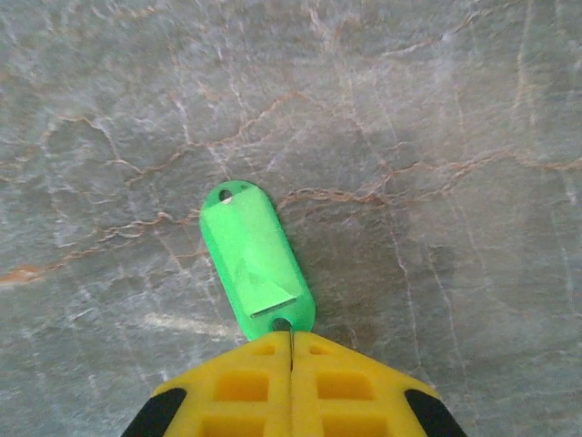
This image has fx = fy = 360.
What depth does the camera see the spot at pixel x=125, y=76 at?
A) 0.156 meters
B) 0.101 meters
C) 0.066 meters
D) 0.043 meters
B
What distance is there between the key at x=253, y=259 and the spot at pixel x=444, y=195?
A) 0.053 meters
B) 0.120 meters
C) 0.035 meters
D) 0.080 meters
A
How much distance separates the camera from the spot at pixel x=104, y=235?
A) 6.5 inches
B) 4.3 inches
B
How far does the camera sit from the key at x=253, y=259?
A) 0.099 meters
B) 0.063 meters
A
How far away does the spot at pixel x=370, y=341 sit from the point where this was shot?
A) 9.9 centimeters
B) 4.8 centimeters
A
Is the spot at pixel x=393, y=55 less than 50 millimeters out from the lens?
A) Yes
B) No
B
